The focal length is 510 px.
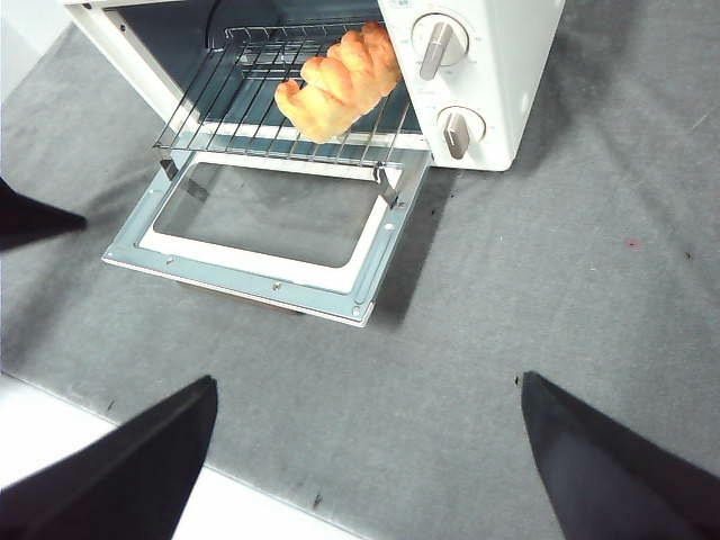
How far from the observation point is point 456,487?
0.333 meters

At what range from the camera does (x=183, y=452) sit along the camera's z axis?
0.339 ft

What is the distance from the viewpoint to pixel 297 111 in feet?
1.287

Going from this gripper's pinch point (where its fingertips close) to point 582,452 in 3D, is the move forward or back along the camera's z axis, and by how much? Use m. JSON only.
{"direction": "back", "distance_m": 0.031}

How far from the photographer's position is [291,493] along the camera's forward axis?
366mm

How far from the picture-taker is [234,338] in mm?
450

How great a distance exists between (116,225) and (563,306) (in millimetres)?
484

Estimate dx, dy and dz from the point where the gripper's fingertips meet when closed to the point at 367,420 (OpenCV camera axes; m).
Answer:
(-0.002, 0.082, 0.251)

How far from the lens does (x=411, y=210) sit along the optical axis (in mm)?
414

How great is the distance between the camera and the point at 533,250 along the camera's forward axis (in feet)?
1.305

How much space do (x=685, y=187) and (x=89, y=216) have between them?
61.0 cm

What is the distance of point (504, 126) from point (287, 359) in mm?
250

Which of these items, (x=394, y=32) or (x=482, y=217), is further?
(x=482, y=217)

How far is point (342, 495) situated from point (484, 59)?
0.306m

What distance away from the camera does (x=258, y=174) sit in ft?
1.797

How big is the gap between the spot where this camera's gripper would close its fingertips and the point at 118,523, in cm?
5.9

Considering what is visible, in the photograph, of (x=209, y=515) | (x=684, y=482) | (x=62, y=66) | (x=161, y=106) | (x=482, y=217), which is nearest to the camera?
(x=684, y=482)

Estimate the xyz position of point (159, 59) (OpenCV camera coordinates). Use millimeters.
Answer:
(-199, -198, 482)

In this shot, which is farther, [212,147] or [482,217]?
[212,147]

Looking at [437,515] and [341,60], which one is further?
[341,60]

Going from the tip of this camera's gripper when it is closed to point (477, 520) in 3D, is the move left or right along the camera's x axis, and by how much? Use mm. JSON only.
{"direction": "right", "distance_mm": 67}

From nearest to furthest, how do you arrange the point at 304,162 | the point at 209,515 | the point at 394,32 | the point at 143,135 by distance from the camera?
the point at 394,32
the point at 209,515
the point at 304,162
the point at 143,135

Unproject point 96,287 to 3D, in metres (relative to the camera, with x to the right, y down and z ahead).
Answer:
(-0.289, 0.020, 0.540)

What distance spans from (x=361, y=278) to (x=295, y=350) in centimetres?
9.0

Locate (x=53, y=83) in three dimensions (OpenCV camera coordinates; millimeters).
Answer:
(-497, -291, 801)

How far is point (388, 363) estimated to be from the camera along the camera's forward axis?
15.40 inches

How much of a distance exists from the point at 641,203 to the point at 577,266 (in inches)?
2.79
